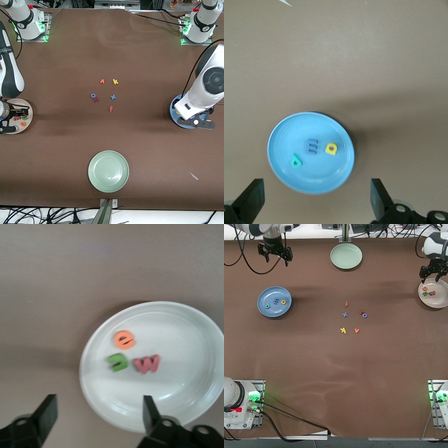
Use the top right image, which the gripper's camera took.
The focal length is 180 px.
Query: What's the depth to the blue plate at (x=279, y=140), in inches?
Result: 16.1 inches
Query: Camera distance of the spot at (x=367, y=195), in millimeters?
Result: 437 millimeters
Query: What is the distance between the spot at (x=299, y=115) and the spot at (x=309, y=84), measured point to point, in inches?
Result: 2.8 inches
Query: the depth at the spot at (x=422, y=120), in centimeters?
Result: 38.9 centimeters
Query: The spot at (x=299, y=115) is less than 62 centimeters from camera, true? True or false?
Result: true
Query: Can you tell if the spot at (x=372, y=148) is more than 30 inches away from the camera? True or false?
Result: false
